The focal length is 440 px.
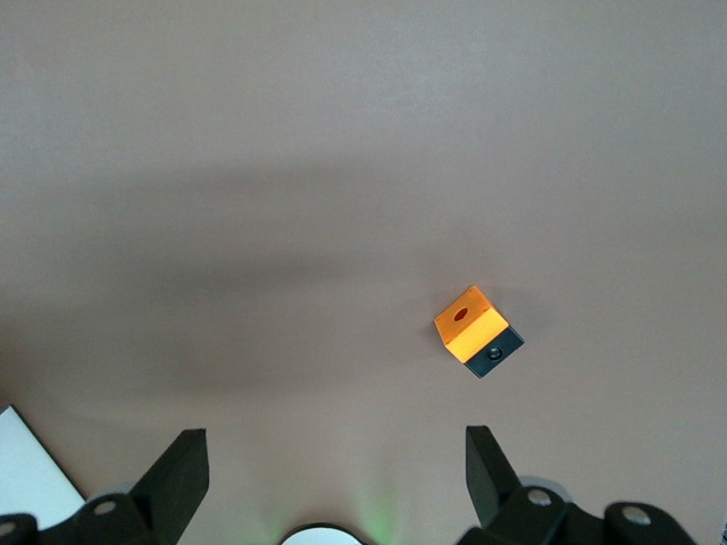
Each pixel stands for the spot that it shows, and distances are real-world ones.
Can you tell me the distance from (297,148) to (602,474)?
666 millimetres

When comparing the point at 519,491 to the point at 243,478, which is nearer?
the point at 519,491

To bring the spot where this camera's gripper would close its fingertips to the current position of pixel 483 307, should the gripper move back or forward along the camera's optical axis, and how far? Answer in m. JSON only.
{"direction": "forward", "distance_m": 0.351}

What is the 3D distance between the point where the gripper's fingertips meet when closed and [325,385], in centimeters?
45.5

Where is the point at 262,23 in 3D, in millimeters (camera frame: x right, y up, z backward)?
(-109, 265, -459)

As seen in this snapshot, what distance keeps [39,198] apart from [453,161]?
0.487 metres

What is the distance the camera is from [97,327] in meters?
0.564

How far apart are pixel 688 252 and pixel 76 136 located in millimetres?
757

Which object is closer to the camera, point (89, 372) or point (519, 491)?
point (519, 491)

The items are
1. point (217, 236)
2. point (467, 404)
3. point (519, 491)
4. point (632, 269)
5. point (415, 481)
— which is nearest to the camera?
point (519, 491)

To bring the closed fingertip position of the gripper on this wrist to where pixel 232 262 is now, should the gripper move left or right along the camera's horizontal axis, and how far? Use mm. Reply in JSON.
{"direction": "left", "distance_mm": 155}

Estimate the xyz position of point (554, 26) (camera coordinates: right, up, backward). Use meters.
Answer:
(0.204, 0.268, -0.472)

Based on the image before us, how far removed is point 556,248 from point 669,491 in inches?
18.78

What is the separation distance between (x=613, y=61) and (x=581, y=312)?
1.005ft

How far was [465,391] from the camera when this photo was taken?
24.39 inches

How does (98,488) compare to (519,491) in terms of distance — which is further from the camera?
(98,488)

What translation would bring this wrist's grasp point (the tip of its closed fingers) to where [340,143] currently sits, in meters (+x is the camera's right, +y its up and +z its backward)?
(-0.019, 0.210, -0.340)

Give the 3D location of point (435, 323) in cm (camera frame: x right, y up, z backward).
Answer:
(9.1, -6.4, -57.6)

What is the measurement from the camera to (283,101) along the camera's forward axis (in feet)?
1.594

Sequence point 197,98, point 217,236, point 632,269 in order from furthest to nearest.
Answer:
point 632,269
point 217,236
point 197,98

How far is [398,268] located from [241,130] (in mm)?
246

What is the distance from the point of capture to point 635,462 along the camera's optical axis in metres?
0.677

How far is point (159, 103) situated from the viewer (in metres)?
0.481

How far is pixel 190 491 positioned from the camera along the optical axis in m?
0.136

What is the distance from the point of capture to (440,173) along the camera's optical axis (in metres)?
0.519

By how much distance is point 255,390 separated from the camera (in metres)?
0.604

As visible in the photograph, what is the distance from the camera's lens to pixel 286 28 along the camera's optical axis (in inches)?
18.19
